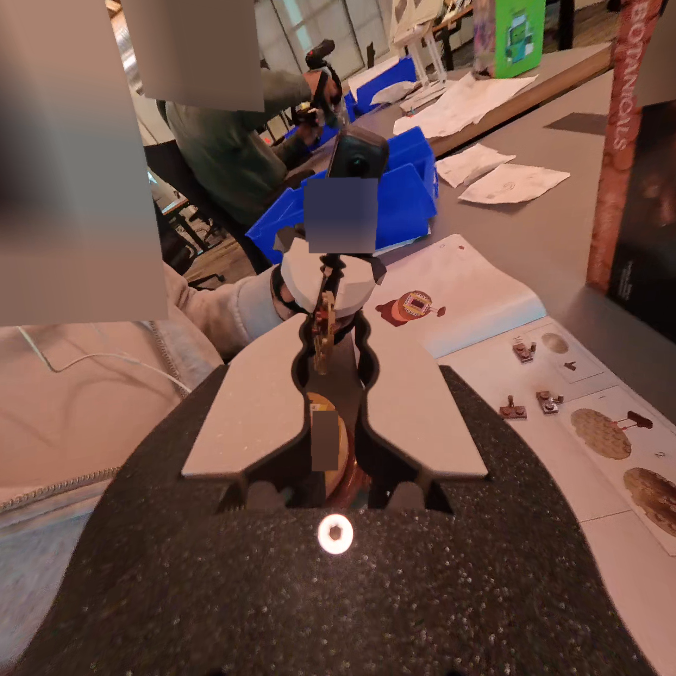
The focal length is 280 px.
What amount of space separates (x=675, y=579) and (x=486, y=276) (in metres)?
0.252

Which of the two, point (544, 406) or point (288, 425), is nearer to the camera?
point (288, 425)

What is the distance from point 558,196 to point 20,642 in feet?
1.938

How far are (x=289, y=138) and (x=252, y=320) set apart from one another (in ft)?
3.691

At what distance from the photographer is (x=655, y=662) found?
118mm

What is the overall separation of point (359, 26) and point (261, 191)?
638.3 centimetres

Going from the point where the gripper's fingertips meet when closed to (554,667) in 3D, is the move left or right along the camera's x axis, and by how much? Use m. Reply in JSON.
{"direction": "right", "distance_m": 0.029}

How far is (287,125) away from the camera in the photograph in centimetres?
166.1

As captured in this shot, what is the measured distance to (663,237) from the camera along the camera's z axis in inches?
6.69

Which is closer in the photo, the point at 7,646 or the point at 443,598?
the point at 443,598

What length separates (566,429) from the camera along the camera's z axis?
186 millimetres

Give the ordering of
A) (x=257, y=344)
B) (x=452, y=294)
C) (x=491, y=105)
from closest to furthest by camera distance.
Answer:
(x=257, y=344) < (x=452, y=294) < (x=491, y=105)

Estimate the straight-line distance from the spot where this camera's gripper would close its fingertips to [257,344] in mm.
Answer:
51

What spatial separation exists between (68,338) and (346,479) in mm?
222

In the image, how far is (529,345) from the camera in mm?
235

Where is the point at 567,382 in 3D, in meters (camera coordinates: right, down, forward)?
(0.165, 0.032, 0.205)

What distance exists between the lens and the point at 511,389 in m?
0.218

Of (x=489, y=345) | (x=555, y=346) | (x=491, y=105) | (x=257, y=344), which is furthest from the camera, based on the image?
(x=491, y=105)

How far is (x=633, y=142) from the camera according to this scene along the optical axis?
16.6 centimetres

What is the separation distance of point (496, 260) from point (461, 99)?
0.567 meters

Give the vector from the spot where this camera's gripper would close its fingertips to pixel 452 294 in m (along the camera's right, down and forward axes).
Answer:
(0.129, -0.039, 0.172)

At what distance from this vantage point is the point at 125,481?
61mm

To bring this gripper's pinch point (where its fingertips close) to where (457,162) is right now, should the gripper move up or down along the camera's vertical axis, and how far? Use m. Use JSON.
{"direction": "up", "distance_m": 0.321}

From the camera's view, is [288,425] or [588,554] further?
[288,425]

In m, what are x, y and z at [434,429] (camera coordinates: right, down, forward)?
(0.025, 0.023, 0.072)

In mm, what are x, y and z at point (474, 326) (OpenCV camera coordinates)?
(128, -11, 265)

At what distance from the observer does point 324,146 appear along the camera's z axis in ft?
3.768
